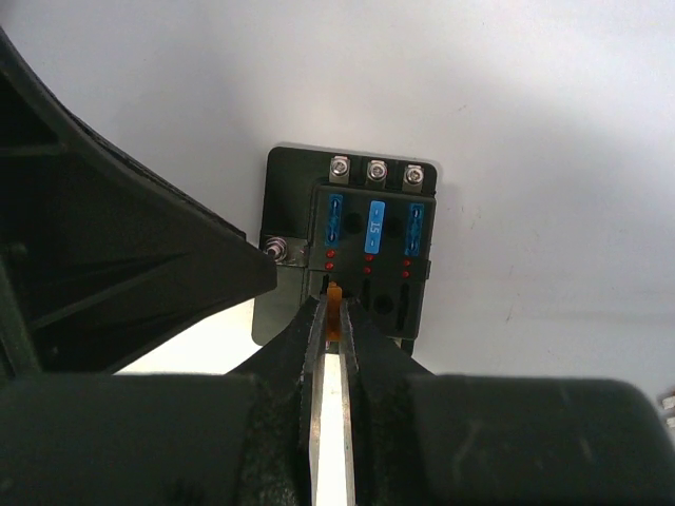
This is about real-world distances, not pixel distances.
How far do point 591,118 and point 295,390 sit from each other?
17.0cm

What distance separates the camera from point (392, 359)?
0.286ft

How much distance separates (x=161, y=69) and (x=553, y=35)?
16.3 centimetres

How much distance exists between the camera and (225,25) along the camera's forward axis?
17.2 centimetres

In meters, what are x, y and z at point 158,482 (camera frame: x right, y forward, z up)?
(-0.013, 0.029, -0.016)

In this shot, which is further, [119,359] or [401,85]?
[401,85]

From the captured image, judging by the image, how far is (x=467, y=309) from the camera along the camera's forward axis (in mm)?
182

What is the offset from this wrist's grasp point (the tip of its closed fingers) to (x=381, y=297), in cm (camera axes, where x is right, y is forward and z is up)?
(2.2, 1.9, 0.1)

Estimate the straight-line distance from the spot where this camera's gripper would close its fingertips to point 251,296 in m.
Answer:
0.027

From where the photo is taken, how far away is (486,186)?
175 millimetres

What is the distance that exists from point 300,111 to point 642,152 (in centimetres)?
14.5

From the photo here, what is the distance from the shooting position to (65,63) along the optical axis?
0.579ft

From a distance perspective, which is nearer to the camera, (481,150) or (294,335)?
(294,335)

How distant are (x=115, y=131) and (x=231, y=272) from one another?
0.303ft

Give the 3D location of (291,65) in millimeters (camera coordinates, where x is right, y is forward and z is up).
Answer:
(-21, 172, 80)

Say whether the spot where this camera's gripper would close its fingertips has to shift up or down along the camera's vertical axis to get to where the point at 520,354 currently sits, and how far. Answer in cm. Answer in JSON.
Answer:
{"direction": "down", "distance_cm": 2.6}

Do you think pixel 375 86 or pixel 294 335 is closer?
pixel 294 335

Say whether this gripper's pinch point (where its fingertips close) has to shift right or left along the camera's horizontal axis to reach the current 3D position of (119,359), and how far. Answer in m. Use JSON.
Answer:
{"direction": "left", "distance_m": 0.055}

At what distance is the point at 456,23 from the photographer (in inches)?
6.63

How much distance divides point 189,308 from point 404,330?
0.084 m

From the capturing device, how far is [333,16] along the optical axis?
6.68 inches

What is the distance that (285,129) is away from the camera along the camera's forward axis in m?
0.176

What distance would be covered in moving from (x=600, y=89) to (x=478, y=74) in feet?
0.167

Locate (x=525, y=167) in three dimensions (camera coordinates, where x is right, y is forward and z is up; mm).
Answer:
(78, 174, 37)

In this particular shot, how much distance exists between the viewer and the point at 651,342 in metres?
0.181
